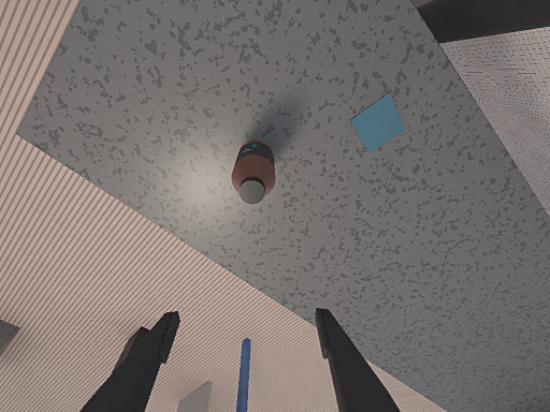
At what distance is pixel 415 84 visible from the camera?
0.374 meters

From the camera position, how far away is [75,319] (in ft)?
5.539

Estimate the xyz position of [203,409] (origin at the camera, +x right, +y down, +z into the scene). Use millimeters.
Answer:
(-521, 1485, 1882)

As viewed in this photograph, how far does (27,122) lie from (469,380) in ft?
3.862

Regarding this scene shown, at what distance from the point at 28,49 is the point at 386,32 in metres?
1.330

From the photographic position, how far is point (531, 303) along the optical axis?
0.599 meters

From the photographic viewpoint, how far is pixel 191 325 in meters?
1.753

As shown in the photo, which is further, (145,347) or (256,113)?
(256,113)

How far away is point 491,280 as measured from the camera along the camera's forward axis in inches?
22.11

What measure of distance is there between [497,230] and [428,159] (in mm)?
228

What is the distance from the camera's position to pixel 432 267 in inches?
21.22

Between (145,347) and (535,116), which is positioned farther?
(535,116)

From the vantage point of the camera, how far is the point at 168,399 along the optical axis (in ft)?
7.120

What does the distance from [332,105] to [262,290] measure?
1.272 feet

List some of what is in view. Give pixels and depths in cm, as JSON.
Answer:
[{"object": "bottle", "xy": [254, 172], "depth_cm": 30.7}, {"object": "tile", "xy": [378, 123], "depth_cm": 39.5}]

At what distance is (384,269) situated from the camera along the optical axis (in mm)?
537

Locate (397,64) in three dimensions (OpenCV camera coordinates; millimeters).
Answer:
(172, -198, 362)

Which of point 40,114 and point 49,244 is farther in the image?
point 49,244
